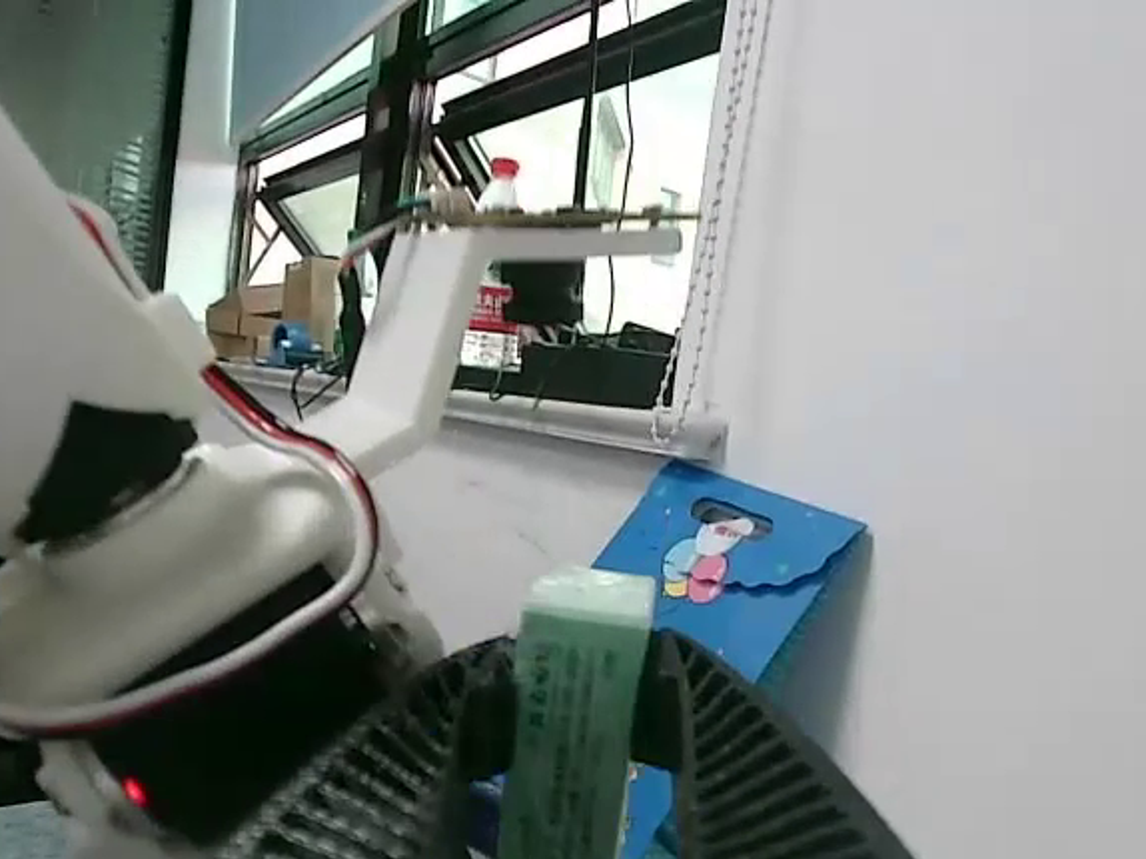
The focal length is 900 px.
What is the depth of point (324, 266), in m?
1.45
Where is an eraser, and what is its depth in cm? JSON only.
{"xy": [570, 780], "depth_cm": 12.0}
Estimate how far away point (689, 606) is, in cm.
57.9
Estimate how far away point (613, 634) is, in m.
0.12
